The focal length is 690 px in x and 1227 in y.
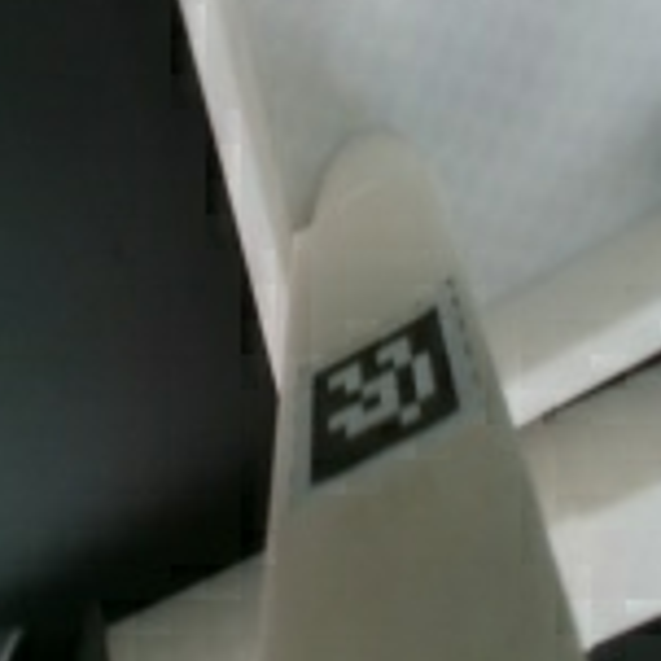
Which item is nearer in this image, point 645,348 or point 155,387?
point 645,348

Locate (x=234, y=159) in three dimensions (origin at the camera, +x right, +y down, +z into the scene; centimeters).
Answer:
(-2.0, -2.0, 14.2)

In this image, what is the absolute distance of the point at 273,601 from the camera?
0.079 meters

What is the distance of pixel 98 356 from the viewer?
18.4 centimetres

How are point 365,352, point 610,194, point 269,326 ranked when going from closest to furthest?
point 365,352 → point 269,326 → point 610,194

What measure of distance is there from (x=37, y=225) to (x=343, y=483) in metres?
0.120

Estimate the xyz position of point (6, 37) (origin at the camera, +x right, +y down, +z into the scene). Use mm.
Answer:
(-77, -39, 167)

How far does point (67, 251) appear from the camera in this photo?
178mm

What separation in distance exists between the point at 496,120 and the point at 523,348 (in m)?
0.033

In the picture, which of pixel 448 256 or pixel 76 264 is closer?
pixel 448 256

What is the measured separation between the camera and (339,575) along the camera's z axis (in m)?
0.077

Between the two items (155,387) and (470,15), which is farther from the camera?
(155,387)

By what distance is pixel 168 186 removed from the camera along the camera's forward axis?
0.174 m

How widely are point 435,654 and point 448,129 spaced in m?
0.115

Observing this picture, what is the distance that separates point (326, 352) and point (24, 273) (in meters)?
0.103

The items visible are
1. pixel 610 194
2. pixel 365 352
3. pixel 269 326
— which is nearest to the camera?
pixel 365 352

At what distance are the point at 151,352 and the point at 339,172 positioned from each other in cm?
5.8

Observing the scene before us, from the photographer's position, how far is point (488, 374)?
90 millimetres

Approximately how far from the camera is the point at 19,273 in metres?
0.179

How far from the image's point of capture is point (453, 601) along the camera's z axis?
6.8 cm

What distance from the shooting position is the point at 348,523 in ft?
0.269

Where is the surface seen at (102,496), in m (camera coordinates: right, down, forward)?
(-0.062, 0.026, 0.193)
